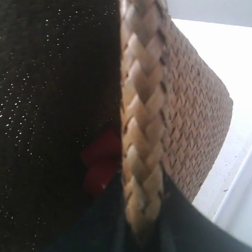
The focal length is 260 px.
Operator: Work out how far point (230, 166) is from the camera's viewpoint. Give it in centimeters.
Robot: 43.3
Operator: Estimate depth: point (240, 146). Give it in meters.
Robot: 0.450
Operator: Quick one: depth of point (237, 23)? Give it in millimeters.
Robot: 662
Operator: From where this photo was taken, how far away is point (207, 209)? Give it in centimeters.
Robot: 40.3
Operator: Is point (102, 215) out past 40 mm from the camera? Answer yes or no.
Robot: yes
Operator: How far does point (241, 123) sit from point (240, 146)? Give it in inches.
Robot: 2.0
